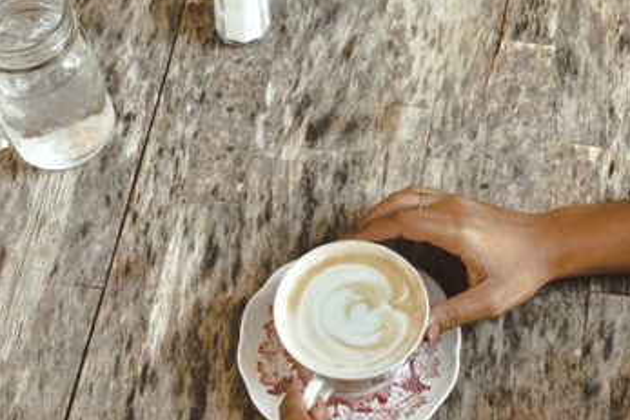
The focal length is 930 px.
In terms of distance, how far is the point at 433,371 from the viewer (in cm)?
88

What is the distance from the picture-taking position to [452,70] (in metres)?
1.06

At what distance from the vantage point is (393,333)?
2.85 ft

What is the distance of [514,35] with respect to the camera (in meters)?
1.08

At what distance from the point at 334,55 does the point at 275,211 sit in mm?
214

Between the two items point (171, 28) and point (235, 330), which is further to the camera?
point (171, 28)

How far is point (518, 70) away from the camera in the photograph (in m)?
1.06

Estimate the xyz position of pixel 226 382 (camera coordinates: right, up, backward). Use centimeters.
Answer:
(-9, -17, -89)

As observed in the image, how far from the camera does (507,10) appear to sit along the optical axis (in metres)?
1.10

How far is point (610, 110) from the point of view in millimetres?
1030

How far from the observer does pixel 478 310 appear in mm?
885

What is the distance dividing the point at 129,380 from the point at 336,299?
213 millimetres

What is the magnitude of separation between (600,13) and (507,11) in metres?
0.11

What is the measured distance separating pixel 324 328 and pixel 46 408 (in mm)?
273

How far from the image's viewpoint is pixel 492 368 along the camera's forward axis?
34.8 inches

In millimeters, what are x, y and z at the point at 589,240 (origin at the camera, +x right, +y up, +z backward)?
(273, -31, -917)

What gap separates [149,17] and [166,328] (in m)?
0.40

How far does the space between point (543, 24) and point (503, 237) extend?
0.31 m

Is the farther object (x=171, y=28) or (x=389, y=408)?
(x=171, y=28)

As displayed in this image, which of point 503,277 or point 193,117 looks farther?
point 193,117

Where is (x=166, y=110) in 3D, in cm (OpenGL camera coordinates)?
(-16, 11, -105)
